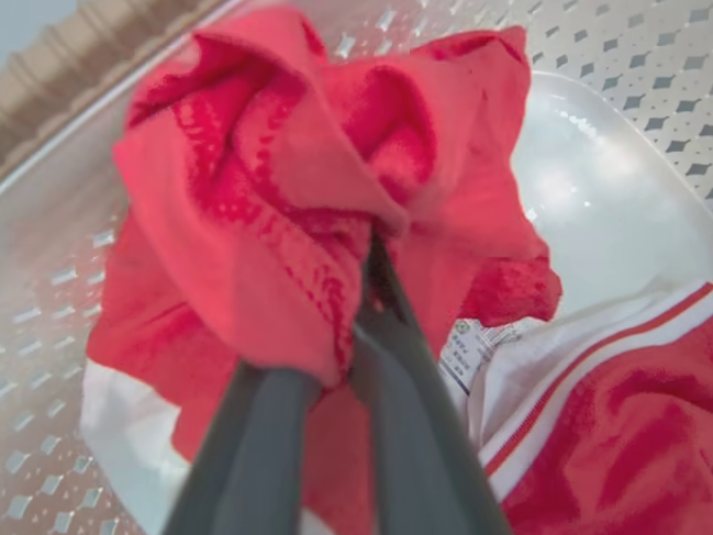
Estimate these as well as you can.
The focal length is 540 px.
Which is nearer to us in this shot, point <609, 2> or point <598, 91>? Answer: Point <609, 2>
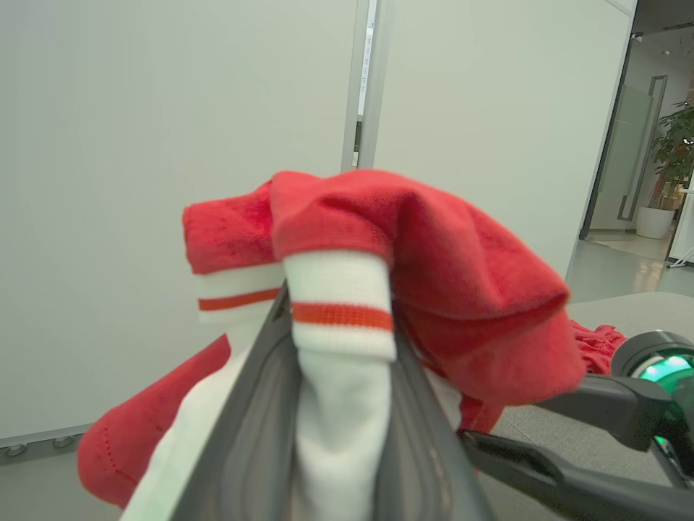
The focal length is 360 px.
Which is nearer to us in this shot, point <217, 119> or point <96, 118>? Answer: Point <96, 118>
